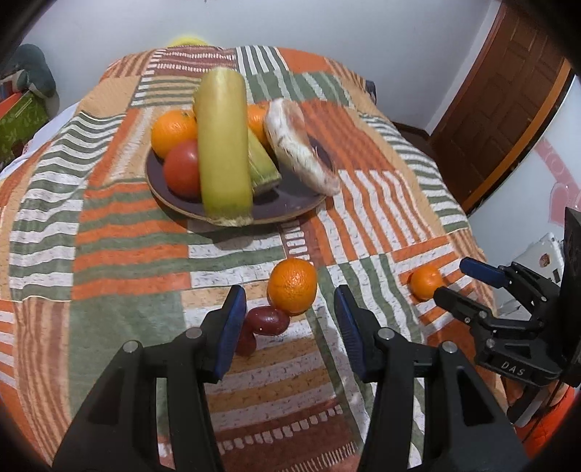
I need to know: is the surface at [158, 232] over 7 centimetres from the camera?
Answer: Yes
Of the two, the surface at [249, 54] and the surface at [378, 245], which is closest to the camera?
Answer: In the comparison between the surface at [249, 54] and the surface at [378, 245], the closer to the camera is the surface at [378, 245].
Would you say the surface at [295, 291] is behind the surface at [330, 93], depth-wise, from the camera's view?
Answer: No
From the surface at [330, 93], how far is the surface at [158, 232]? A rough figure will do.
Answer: From the surface at [330, 93] to the surface at [158, 232] it is 38 centimetres.
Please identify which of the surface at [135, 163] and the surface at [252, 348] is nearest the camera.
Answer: Depth-wise, of the surface at [135, 163] and the surface at [252, 348], the nearer is the surface at [252, 348].
